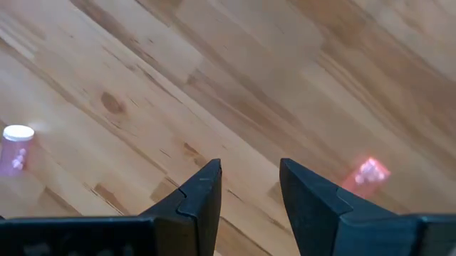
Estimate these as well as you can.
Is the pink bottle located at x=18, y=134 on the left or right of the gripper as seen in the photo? left
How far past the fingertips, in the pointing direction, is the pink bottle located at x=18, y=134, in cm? 16 centimetres
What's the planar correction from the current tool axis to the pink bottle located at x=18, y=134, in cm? left by 27 centimetres; down by 5 centimetres
